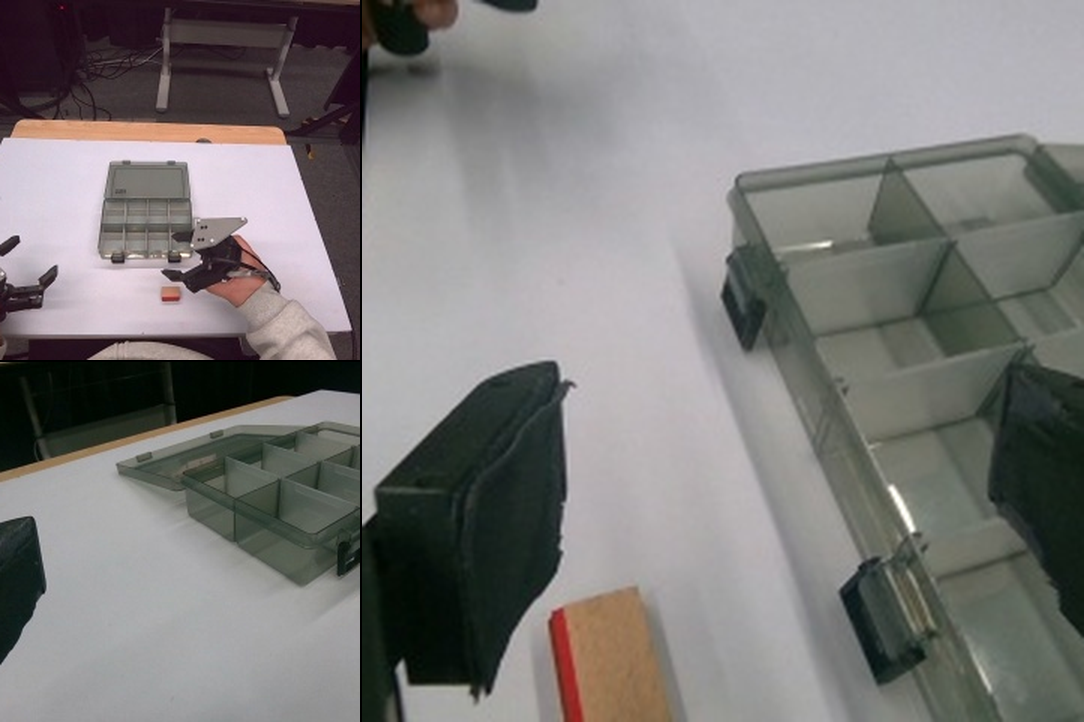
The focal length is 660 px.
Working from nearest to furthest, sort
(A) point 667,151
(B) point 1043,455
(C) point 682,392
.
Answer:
1. (B) point 1043,455
2. (C) point 682,392
3. (A) point 667,151

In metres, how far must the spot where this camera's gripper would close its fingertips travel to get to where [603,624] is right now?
0.092

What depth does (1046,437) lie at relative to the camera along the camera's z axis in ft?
0.282

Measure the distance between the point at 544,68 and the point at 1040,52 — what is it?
0.969 feet

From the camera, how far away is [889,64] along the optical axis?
376mm

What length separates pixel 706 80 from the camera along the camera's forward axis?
1.166ft

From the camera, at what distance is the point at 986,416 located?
0.754 ft

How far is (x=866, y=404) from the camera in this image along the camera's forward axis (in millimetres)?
198

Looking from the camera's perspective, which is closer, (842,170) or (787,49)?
(842,170)

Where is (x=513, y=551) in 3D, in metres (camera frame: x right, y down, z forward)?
(-0.025, 0.022, 0.077)

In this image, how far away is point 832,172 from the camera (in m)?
0.249

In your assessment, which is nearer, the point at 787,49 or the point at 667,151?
the point at 667,151

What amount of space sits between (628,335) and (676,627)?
0.107 metres

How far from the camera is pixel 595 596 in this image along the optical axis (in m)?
0.172

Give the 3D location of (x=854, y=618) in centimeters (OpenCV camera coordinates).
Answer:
(3.7, 7.2, 18.2)

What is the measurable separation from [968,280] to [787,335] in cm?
6.5

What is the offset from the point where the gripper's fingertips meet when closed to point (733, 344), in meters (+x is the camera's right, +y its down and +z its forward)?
(-0.005, -0.013, 0.133)

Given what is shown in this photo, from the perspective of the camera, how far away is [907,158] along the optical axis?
10.02 inches

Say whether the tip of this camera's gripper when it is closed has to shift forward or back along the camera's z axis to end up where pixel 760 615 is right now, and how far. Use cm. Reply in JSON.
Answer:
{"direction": "forward", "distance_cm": 7.5}

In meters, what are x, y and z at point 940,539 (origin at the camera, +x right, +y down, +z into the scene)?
(0.054, 0.044, 0.162)

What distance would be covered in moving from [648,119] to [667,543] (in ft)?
0.728

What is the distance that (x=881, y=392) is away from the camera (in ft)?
0.643

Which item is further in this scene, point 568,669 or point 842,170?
point 842,170

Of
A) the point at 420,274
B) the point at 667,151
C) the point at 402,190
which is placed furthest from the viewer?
the point at 667,151

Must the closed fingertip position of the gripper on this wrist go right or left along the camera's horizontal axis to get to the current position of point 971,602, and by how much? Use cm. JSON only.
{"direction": "right", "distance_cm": 6.4}

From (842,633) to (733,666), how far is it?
32mm

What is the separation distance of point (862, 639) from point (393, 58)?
1.197 feet
